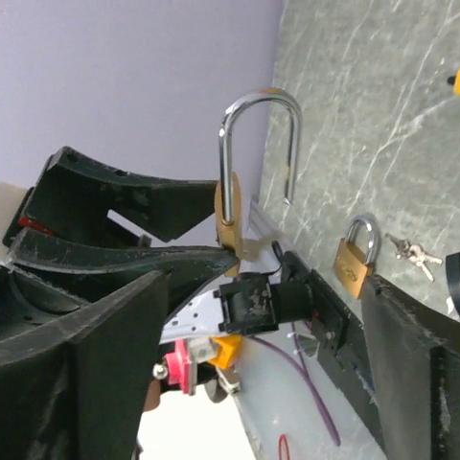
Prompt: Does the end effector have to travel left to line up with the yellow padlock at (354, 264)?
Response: no

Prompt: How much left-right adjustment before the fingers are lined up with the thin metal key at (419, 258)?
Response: 15.0 cm right

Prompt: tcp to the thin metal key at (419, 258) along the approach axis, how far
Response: around 17.6 cm

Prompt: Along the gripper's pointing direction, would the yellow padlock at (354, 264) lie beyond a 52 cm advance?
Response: no

